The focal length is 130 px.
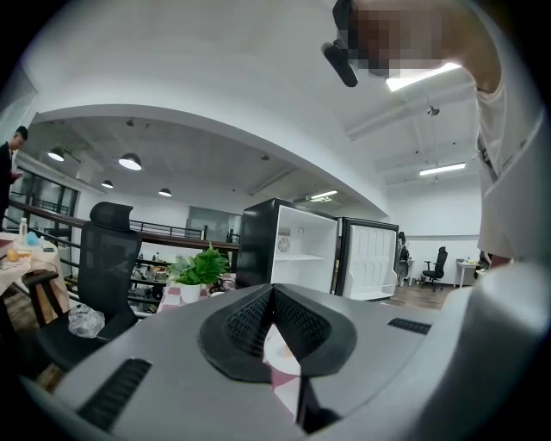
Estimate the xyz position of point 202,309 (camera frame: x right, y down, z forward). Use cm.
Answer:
(-4.2, 5.3, 6.4)

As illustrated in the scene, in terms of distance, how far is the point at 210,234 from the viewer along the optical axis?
526.7 centimetres

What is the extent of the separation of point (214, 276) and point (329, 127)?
2862 millimetres

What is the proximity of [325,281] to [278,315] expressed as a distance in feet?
2.11

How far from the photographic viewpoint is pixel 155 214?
4.10 meters

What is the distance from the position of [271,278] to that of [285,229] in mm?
339

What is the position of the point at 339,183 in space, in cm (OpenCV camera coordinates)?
(122.5, -69.5, 217.5)

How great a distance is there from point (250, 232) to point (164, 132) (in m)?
3.22

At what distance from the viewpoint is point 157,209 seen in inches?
163.75

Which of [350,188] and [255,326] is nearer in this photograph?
[255,326]

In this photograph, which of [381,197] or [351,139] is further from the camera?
[381,197]

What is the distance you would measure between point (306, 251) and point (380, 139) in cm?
343.5

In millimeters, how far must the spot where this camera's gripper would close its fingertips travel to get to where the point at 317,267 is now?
654

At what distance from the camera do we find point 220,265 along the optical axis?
533mm

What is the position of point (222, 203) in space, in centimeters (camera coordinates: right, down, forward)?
(-204.7, -74.7, 512.5)

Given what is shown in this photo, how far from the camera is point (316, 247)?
28.08 inches

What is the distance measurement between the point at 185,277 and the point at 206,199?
16.296 ft

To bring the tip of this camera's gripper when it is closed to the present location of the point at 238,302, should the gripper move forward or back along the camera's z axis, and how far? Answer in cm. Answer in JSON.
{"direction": "back", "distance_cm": 3.5}

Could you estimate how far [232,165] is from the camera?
11.286 ft

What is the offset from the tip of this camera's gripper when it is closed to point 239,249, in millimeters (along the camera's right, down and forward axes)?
(-183, 94, 569)

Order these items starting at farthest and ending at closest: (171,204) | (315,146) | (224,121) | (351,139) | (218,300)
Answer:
(171,204) → (351,139) → (315,146) → (224,121) → (218,300)

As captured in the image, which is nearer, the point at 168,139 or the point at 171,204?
the point at 168,139

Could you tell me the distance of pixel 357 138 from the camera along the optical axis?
90.30 inches

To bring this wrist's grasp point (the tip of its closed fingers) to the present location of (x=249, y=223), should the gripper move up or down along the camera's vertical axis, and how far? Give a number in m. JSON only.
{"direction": "up", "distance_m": 0.046}

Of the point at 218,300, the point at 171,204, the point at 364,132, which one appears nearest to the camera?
the point at 218,300

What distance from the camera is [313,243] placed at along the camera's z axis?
28.84 inches

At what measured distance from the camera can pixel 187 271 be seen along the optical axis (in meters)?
0.44
